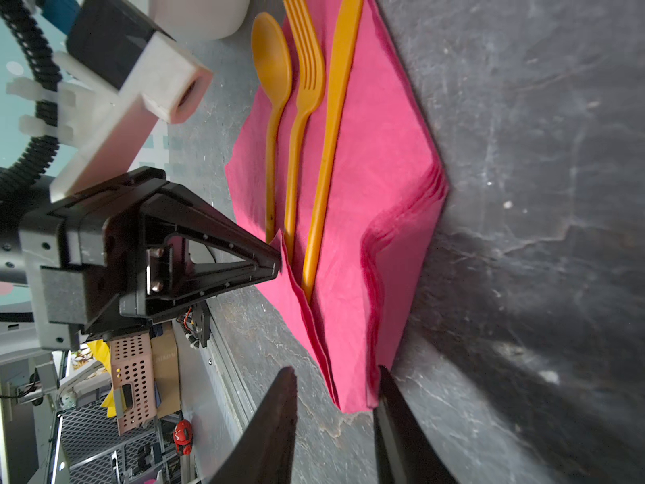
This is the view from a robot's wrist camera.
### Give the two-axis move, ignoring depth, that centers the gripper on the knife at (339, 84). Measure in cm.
0.5 right, then 8.8 up

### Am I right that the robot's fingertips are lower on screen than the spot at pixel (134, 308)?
yes

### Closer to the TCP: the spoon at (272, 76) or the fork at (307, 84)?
fork

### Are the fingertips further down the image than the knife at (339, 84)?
yes

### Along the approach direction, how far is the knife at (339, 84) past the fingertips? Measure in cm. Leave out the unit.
7.9

